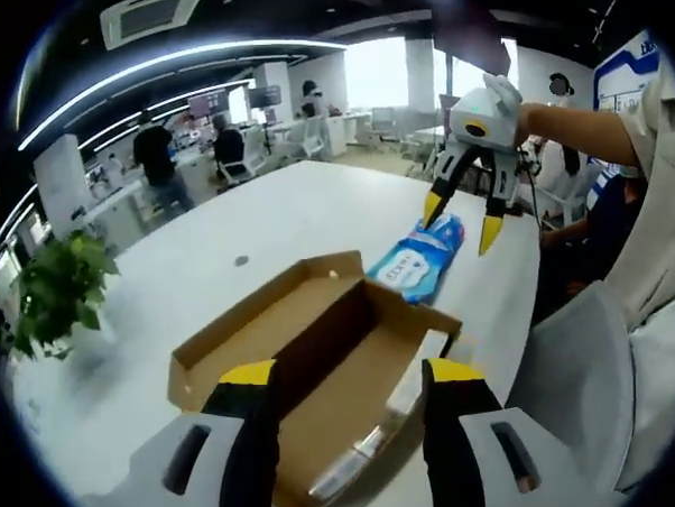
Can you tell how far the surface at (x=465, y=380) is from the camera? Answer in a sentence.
The range from the camera to the surface at (x=465, y=380) is 3.1 inches.

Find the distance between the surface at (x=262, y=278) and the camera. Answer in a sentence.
Along the camera's viewing axis, the surface at (x=262, y=278) is 19.2 inches out.

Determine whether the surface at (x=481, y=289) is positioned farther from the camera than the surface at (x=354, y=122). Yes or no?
no

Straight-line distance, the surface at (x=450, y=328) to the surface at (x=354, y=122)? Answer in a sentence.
As the crow flies, the surface at (x=450, y=328) to the surface at (x=354, y=122) is 196.8 inches.

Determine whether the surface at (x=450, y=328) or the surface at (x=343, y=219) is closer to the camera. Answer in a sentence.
Of the surface at (x=343, y=219) and the surface at (x=450, y=328), the one nearer the lens is the surface at (x=450, y=328).

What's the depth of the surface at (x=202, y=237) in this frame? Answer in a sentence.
Looking through the camera, the surface at (x=202, y=237) is about 26.7 inches away.

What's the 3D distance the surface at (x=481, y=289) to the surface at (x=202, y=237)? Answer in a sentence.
The estimated distance from the surface at (x=202, y=237) to the surface at (x=481, y=289) is 30.7 inches.

